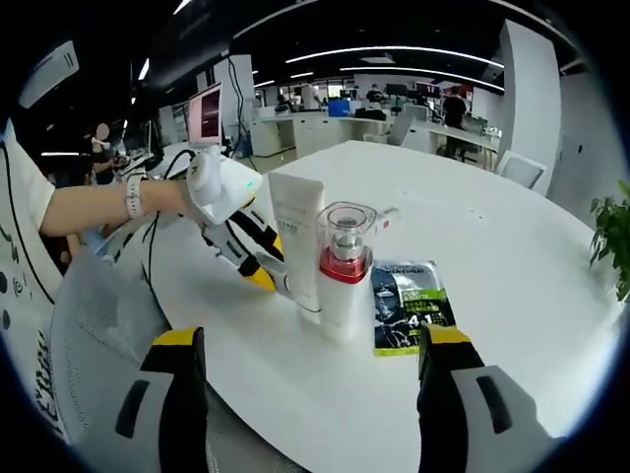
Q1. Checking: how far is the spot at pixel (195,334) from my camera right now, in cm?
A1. roughly 8.6 centimeters

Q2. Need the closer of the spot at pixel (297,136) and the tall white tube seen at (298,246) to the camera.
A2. the tall white tube seen at (298,246)

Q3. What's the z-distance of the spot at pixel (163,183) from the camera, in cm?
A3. roughly 21.1 centimeters

